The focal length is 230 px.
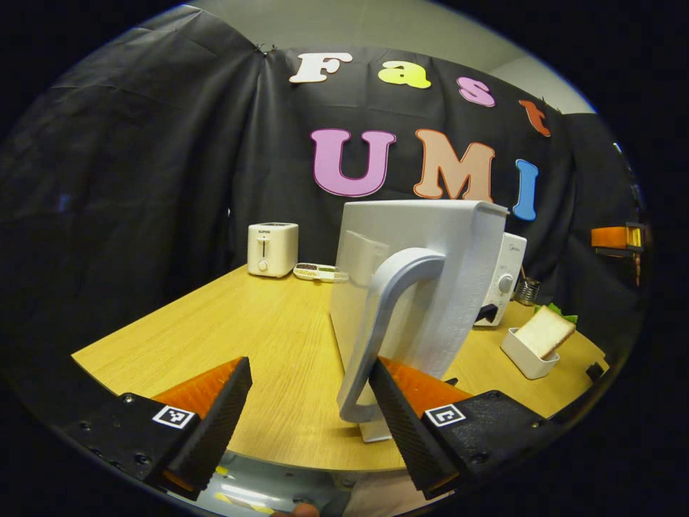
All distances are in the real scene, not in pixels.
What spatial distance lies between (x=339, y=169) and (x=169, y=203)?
1.885 ft

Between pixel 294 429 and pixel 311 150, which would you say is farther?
pixel 311 150

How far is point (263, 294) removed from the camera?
50.3 centimetres

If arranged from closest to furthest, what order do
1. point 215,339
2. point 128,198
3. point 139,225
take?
point 215,339, point 128,198, point 139,225

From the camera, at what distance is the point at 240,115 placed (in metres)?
0.68

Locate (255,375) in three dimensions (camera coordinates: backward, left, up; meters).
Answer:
(-0.235, 0.104, -0.167)

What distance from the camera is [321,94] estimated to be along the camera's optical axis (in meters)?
0.70

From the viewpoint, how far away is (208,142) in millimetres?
571

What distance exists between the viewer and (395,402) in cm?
8.9

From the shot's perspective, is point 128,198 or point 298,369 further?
point 128,198

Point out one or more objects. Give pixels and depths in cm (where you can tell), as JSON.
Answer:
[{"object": "flat dish", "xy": [319, 271], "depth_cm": 71.5}, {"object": "white toaster", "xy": [272, 248], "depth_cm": 59.7}, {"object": "sandwich", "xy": [545, 332]}]

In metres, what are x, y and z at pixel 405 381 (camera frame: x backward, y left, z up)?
(-0.105, -0.036, -0.074)

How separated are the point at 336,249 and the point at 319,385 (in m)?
0.64

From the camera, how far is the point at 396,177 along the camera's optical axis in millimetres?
743

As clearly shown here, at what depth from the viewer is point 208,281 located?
70.1 cm

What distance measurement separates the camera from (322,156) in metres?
0.76

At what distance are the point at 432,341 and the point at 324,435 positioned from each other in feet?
0.54

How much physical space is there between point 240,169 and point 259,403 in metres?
0.86
